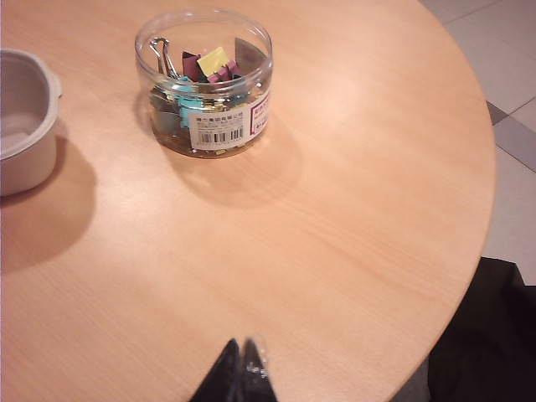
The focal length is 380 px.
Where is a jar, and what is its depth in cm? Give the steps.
Position in the image: (199, 119)
Endpoints: (141, 82), (270, 82)
Span in the image = 270 - 141 = 129 px
True span ~ 9.0 cm
Distance from the camera = focal length * true span / span in the image = 380 * 9.0 / 129 = 26.5 cm
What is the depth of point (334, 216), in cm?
27.0
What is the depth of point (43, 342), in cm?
20.6
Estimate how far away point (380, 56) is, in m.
0.392
